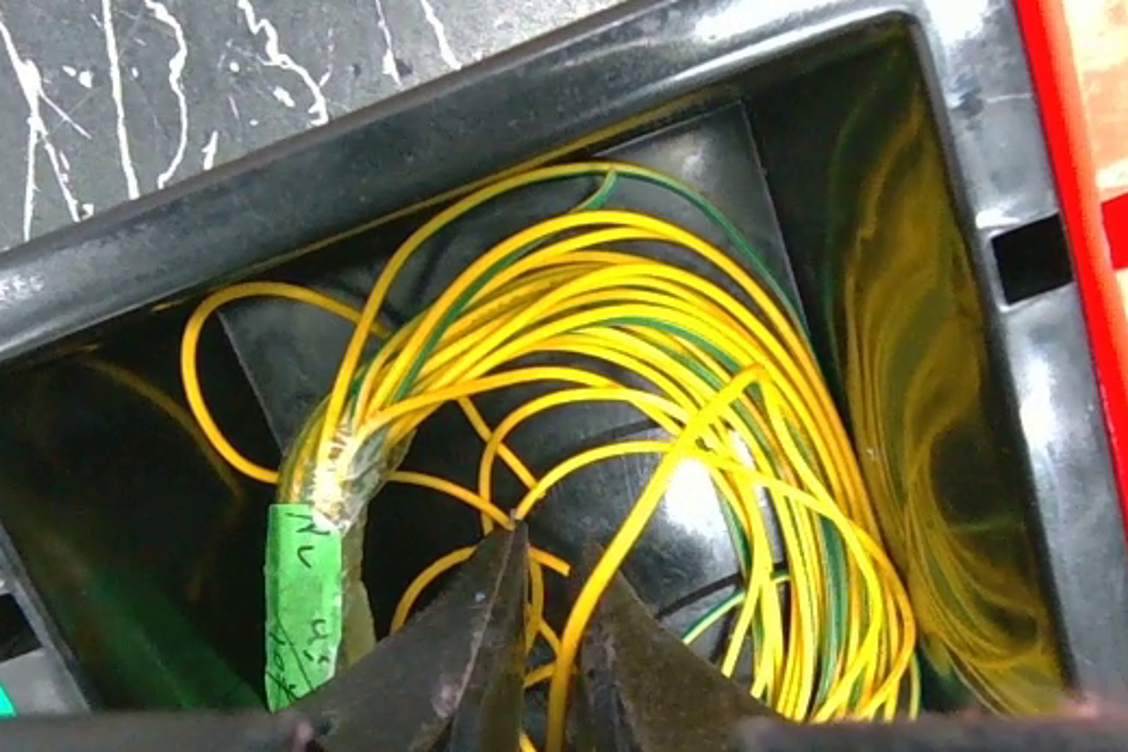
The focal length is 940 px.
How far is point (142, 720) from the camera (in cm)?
3.4
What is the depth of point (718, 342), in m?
0.156
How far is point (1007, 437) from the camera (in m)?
0.095
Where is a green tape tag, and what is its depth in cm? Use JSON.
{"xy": [301, 544], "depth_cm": 12.7}
